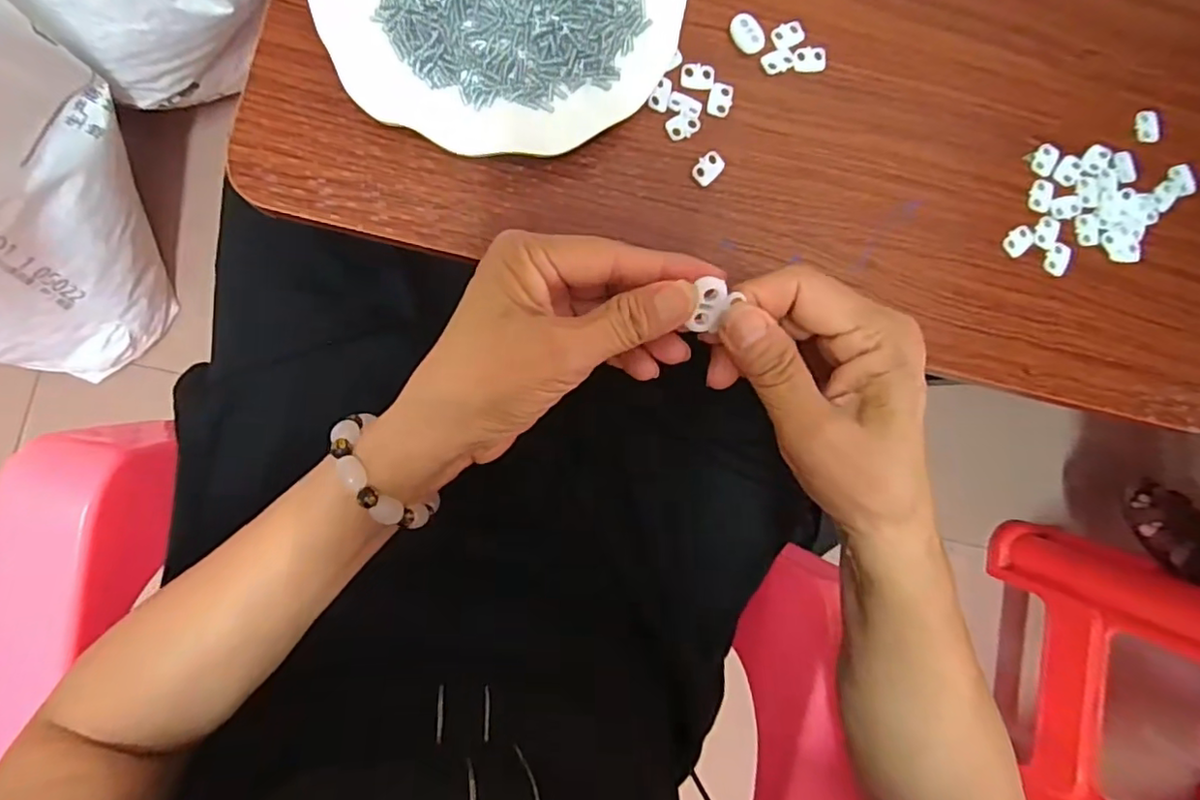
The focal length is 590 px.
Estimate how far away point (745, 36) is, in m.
0.328
